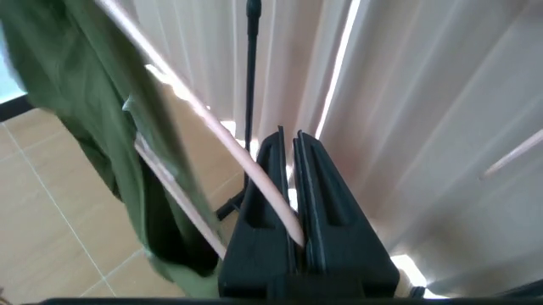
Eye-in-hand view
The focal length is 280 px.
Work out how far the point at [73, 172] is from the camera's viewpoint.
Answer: Maybe 119.0 centimeters.
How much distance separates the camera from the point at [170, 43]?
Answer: I'd say 111.0 centimeters.
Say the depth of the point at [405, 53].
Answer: Roughly 57.4 centimeters from the viewpoint.
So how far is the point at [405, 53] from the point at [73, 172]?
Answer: I'd say 133.8 centimeters.
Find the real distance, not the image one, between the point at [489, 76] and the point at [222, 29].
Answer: Roughly 73.7 centimeters in a straight line.
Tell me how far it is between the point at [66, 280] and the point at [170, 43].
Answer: About 95.9 centimeters, straight-line.
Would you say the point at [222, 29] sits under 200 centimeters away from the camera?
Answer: yes
